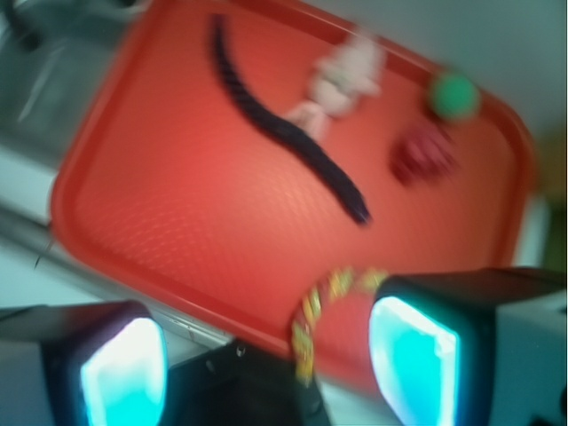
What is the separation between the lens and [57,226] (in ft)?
0.791

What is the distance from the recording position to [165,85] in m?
0.267

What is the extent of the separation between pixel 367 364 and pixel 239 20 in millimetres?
344

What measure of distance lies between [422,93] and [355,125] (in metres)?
0.077

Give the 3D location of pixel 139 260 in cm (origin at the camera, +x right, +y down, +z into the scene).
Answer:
(-11.4, 3.8, 25.4)

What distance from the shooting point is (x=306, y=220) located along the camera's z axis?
26.3 cm

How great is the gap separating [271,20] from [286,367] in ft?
1.054

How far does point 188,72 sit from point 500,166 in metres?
0.322

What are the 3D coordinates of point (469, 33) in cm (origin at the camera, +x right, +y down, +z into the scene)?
(17.9, -16.5, 24.1)

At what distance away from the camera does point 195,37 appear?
27.2cm

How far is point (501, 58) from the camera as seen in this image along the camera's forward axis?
0.246 metres

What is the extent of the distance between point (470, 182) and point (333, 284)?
0.170m

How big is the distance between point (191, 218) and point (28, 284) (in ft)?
0.548

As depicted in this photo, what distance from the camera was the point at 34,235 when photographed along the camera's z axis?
260 mm

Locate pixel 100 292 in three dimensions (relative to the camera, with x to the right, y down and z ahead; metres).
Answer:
(-0.152, 0.067, 0.256)

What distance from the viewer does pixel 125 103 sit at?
263mm

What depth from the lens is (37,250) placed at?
0.259 meters

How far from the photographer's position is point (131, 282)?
0.245 meters
